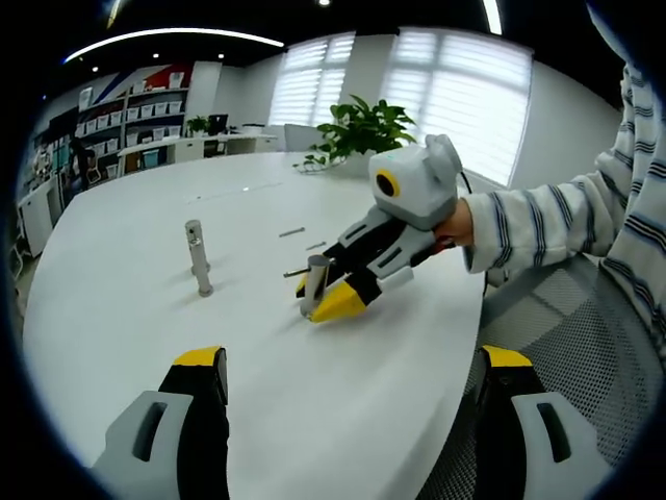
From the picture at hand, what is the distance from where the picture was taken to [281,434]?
111 millimetres

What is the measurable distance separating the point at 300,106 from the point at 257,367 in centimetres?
387.7

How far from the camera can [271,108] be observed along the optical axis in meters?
3.36

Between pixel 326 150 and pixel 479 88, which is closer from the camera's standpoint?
pixel 326 150

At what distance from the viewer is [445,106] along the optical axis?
1863 mm

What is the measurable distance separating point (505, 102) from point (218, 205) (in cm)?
267.4

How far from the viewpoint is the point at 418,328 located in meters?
0.23

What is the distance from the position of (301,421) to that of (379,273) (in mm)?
136

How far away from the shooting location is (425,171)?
16.3cm

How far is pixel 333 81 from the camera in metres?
2.52

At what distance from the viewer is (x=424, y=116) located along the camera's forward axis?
6.689ft

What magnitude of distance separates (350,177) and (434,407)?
0.84 meters

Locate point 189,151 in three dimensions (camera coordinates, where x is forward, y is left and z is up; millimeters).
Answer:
(1930, 1901, 1245)

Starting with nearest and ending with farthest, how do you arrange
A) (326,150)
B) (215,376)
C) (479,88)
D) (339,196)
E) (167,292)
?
(215,376) → (167,292) → (339,196) → (326,150) → (479,88)

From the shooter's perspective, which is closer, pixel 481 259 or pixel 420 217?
pixel 420 217

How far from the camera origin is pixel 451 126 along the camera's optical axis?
1.92 m

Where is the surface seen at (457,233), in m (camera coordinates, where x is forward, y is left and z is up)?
(0.202, -0.110, 0.021)
